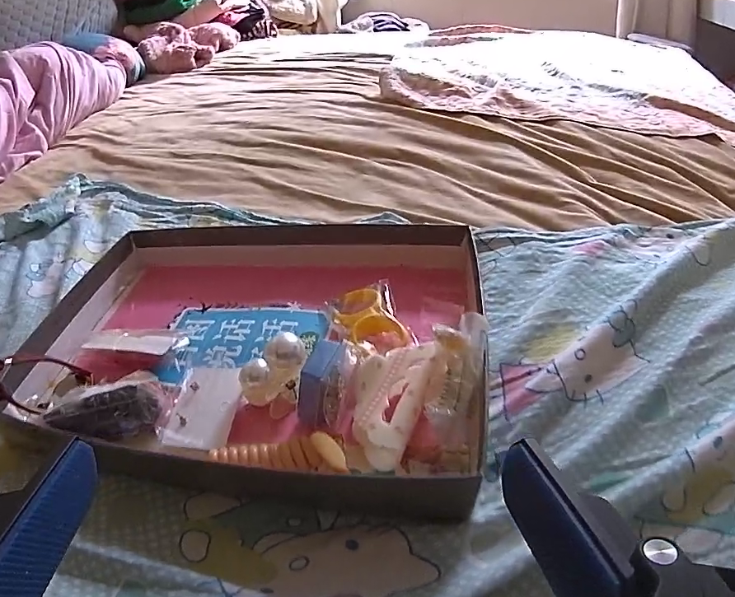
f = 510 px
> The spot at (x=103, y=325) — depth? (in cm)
37.1 centimetres.
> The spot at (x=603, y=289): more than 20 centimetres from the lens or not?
Yes.
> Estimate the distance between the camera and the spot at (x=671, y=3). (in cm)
195.6 centimetres.
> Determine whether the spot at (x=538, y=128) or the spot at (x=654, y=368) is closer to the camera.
The spot at (x=654, y=368).
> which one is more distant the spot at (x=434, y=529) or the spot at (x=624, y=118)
The spot at (x=624, y=118).
